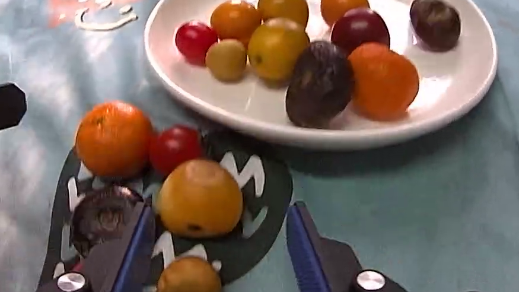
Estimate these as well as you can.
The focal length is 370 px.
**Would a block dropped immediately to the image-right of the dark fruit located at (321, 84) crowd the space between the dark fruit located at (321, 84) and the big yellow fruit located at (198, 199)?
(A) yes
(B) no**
B

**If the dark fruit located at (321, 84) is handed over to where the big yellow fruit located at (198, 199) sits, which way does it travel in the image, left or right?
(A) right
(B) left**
B

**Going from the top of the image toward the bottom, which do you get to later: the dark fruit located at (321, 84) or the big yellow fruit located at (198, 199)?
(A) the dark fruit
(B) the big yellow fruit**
B

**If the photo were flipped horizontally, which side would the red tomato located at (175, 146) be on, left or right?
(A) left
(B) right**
B

